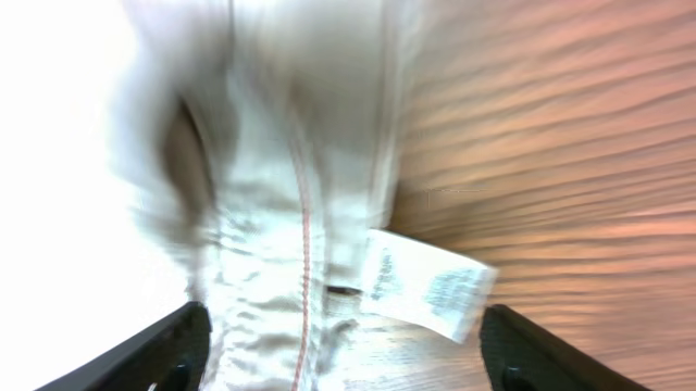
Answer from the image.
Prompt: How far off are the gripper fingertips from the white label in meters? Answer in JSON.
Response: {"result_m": 0.061}

